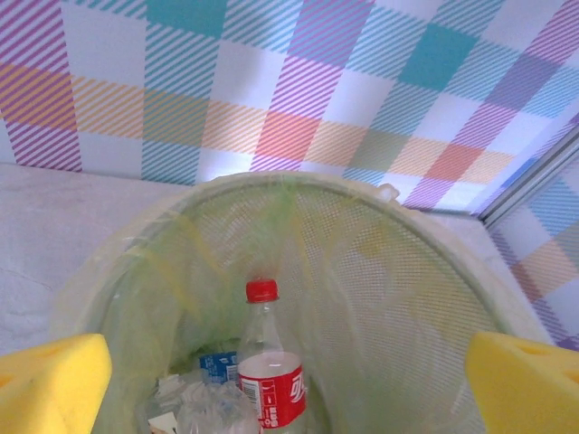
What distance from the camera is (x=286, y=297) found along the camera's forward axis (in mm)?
368

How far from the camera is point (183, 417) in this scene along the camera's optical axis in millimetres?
294

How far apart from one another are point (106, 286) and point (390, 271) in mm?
227

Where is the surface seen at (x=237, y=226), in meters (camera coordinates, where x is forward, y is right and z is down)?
(0.276, -0.036, 0.006)

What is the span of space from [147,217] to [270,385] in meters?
0.195

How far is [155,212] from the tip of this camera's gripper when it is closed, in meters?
0.143

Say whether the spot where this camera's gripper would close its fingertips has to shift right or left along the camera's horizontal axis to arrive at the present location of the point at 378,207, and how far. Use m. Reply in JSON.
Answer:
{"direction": "right", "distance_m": 0.075}

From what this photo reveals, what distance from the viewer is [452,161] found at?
27.22 inches

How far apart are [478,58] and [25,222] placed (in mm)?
683

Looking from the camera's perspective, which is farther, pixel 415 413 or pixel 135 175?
pixel 135 175

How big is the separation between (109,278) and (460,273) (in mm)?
241

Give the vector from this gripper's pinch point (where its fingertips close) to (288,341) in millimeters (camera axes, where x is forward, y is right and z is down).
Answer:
(263, 3, 88)

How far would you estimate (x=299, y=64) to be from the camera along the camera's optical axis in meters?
0.483

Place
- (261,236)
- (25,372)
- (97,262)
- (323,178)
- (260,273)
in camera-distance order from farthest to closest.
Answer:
(260,273), (261,236), (323,178), (97,262), (25,372)

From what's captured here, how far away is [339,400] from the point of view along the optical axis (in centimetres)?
39.8

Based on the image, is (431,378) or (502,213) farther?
(502,213)

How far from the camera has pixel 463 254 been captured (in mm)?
270

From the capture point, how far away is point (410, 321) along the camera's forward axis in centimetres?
30.8

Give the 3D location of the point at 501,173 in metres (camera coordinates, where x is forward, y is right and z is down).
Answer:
(0.747, 0.461, -0.096)

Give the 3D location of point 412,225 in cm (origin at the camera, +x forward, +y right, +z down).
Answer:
(28.3, 10.3, 0.6)

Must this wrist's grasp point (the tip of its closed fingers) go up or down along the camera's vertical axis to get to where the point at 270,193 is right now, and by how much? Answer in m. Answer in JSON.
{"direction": "up", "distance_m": 0.054}

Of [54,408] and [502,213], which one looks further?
[502,213]

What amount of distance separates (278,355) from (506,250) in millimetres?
715

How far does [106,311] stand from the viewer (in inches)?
6.55

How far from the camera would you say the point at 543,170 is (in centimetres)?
72.7

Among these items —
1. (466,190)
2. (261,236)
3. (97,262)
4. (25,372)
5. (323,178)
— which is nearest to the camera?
(25,372)

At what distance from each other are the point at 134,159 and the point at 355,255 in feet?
1.328
